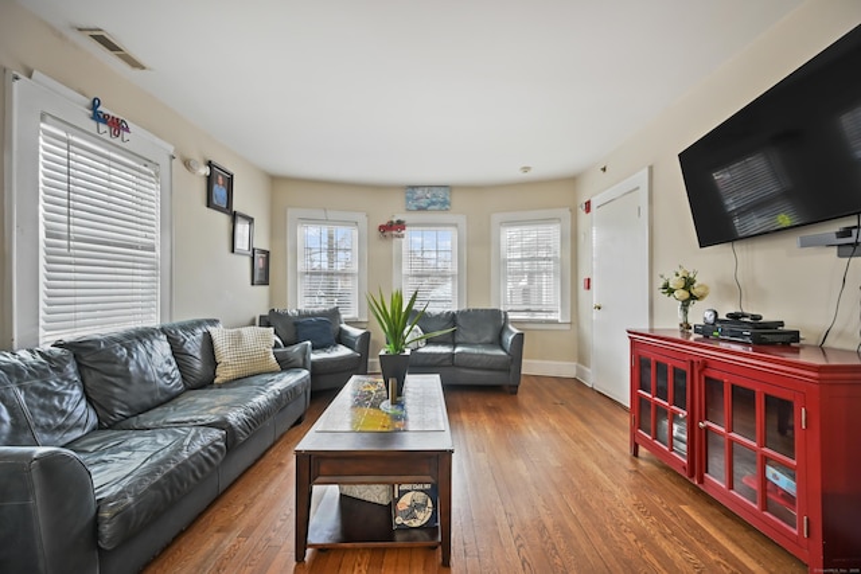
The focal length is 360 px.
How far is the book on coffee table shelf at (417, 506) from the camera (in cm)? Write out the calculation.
Opposite edges: (392, 505), (437, 505)
Physical size ≈ 20.4 cm
Size in pixels = 437 - 392 = 45 px
Depth = focal length * physical size / size in pixels = 360 * 20.4 / 45 = 163.2 cm
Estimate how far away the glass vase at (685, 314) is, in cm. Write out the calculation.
Opposite edges: (684, 301), (685, 332)
Physical size ≈ 20.0 cm
Size in pixels = sqrt((685 - 684)^2 + (332 - 301)^2) = 31 px
Depth = focal length * physical size / size in pixels = 360 * 20.0 / 31 = 232.3 cm
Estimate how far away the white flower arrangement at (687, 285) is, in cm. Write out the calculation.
Opposite edges: (658, 288), (709, 288)
Physical size ≈ 32.4 cm
Size in pixels = 709 - 658 = 51 px
Depth = focal length * physical size / size in pixels = 360 * 32.4 / 51 = 228.7 cm
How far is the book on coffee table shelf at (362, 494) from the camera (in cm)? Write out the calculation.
Opposite edges: (339, 492), (392, 492)
Physical size ≈ 25.2 cm
Size in pixels = 392 - 339 = 53 px
Depth = focal length * physical size / size in pixels = 360 * 25.2 / 53 = 171.2 cm
